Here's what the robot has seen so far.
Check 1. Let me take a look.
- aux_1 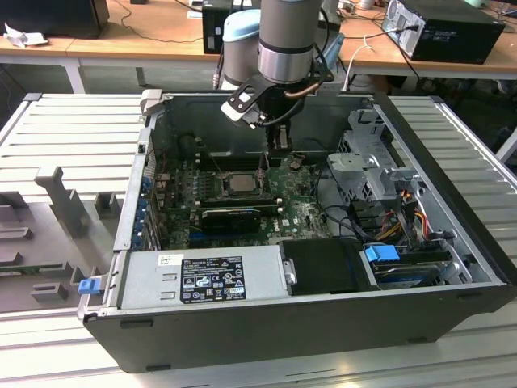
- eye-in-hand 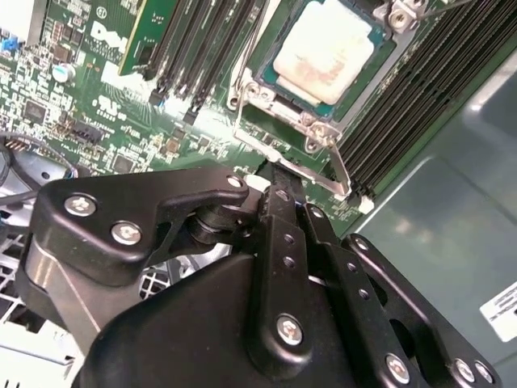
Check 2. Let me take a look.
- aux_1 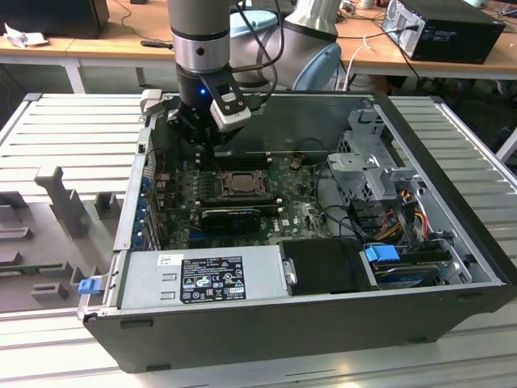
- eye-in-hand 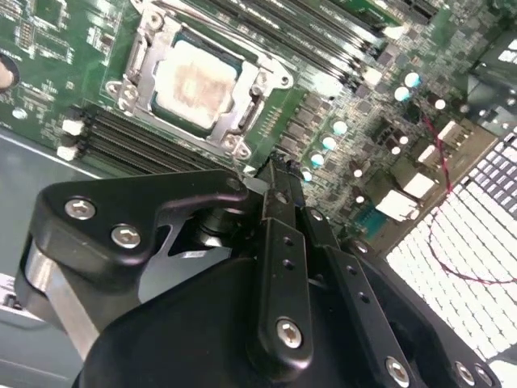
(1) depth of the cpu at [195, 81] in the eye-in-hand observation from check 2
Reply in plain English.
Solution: Depth: 0.191 metres.
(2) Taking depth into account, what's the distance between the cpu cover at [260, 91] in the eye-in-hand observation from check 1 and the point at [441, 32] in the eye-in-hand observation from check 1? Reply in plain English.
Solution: Roughly 0.101 metres in a straight line.
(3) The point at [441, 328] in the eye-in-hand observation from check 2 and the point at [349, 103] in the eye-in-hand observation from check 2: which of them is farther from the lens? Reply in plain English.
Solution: My answer is the point at [349, 103] in the eye-in-hand observation from check 2.
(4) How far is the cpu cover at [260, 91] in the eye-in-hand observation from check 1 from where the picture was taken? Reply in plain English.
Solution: That's 0.181 metres.
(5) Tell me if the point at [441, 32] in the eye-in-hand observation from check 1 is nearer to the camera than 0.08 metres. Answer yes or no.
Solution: no
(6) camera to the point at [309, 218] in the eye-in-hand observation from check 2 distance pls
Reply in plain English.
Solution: Roughly 0.121 metres from the viewpoint.
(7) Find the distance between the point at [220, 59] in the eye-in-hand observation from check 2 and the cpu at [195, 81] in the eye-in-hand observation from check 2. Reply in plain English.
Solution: Roughly 0.020 metres.
